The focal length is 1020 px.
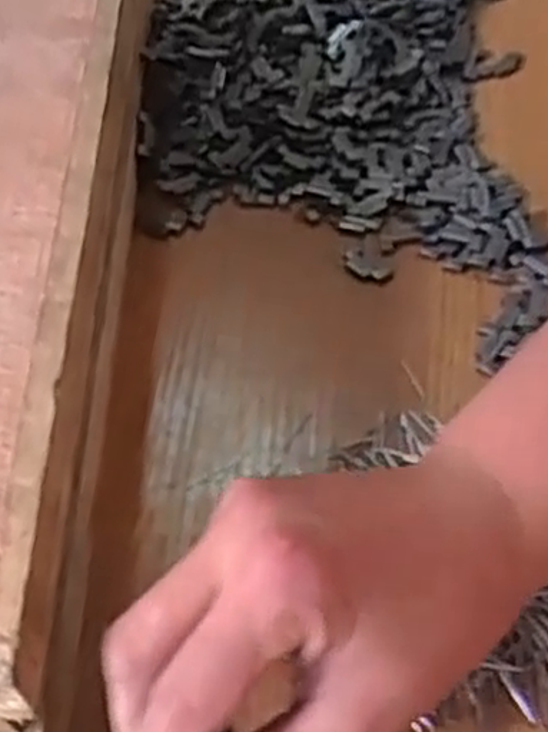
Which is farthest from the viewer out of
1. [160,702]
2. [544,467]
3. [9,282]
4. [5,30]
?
[5,30]

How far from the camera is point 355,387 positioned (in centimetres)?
39.2

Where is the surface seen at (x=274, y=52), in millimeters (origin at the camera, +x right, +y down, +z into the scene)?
(0, -145, 477)

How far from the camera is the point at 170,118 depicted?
47.6cm

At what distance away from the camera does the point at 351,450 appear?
38.0cm

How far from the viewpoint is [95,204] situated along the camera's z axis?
1.178 ft

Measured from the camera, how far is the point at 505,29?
1.712 feet

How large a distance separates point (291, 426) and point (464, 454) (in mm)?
108

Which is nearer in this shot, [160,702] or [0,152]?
[160,702]

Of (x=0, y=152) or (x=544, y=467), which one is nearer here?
(x=544, y=467)

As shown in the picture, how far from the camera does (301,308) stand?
425mm

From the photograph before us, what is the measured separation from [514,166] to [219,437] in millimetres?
189

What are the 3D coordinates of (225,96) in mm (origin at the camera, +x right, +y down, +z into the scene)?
(-23, -124, 472)

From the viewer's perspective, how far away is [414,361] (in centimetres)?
40.6

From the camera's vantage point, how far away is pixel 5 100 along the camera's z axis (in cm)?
42.0

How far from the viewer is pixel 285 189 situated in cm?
46.3

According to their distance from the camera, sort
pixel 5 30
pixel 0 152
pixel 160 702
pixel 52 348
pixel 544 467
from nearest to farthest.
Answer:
pixel 160 702
pixel 544 467
pixel 52 348
pixel 0 152
pixel 5 30

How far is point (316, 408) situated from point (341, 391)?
12mm

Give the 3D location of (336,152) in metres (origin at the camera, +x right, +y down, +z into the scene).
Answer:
(0.028, -0.096, 0.466)

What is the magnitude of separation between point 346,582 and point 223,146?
0.275 m

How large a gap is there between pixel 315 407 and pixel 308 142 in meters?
0.141

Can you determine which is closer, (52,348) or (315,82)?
(52,348)

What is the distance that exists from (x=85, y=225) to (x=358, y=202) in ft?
0.498
